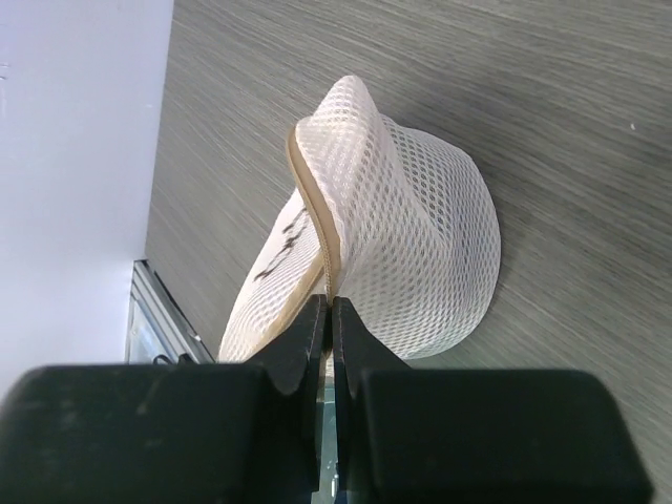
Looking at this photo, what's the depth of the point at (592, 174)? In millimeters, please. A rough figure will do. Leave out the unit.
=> 210
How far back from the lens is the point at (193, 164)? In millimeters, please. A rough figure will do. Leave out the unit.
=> 516
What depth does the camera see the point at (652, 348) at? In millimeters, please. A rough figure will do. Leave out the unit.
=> 202
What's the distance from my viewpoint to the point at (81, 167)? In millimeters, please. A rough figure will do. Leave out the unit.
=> 556
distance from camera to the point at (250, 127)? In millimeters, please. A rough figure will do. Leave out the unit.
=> 418
